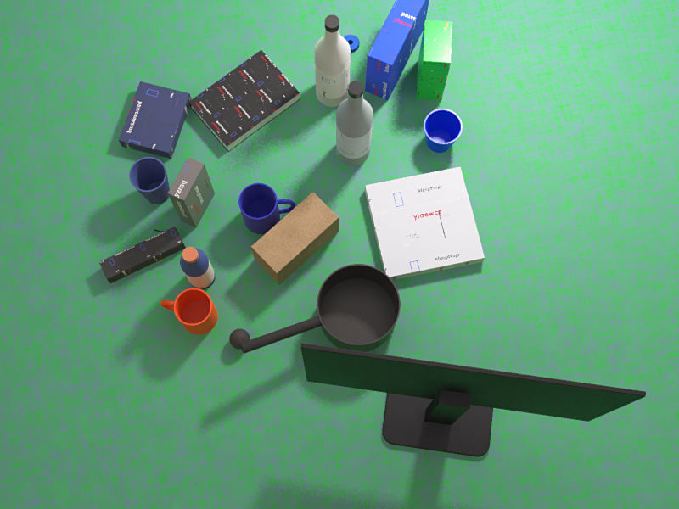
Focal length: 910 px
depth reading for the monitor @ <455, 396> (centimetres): 160
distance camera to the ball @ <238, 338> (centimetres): 188
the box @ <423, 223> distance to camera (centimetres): 196
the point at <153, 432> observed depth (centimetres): 186
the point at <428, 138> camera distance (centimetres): 198
